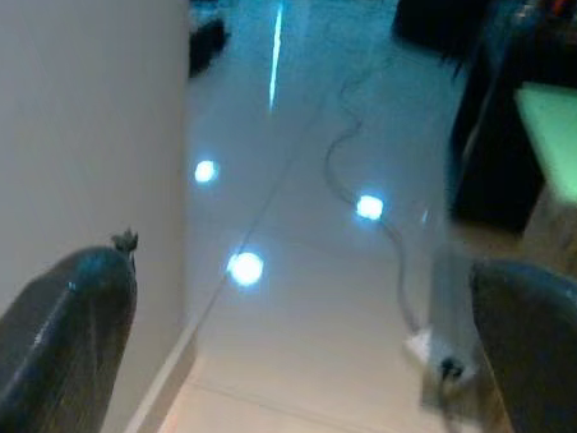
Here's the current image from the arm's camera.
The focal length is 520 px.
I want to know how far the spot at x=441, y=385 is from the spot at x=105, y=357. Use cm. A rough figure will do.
roughly 107 cm

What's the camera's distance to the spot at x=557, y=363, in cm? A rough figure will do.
roughly 8 cm

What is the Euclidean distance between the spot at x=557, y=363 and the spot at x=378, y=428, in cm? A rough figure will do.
roughly 96 cm

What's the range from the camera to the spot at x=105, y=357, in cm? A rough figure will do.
roughly 8 cm

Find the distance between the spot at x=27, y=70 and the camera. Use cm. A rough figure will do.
roughly 38 cm

